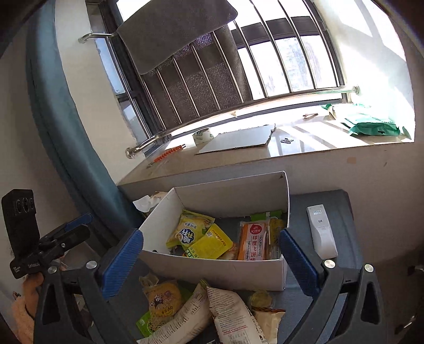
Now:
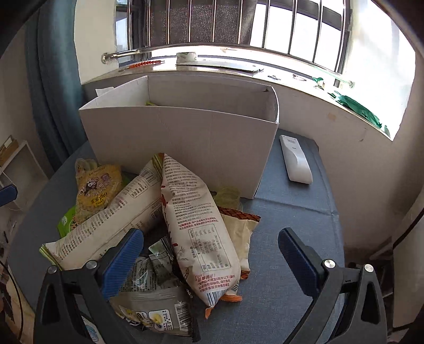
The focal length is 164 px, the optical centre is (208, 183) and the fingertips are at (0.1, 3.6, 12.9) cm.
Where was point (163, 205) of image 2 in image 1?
[212, 316]
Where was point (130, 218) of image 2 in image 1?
[192, 326]
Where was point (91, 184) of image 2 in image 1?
[158, 299]
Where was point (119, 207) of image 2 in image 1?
[184, 322]
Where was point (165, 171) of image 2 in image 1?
[209, 298]
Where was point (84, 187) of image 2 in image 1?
[153, 301]
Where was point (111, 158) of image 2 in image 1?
[168, 274]
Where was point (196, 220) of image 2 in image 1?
[233, 328]
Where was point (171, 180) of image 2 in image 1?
[215, 304]
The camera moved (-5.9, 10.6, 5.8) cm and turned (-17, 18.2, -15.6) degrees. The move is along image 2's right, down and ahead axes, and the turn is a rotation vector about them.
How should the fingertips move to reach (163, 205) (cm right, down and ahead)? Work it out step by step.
Match in image 1: (212, 316)
Lens distortion: too large to triangulate
Depth by eye ≈ 16.2 cm
Right of the camera ≈ -4.6 cm
Down from the camera ≈ 2.3 cm
Offset = (right, down, depth) - fingertips = (-4.6, 2.3, 16.2) - (0.1, 3.6, 12.9) = (-4.7, -1.3, 3.3) cm
Between the fingers? no
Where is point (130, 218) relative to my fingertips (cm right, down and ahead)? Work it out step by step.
Match in image 1: (192, 326)
Lens distortion: too large to triangulate
Depth by eye ≈ 14.8 cm
Right of the camera ≈ -7.9 cm
Down from the camera ≈ 3.6 cm
Offset = (right, down, depth) - fingertips = (-7.9, 3.6, 14.8) - (0.1, 3.6, 12.9) = (-8.0, 0.0, 1.9) cm
Between the fingers? no
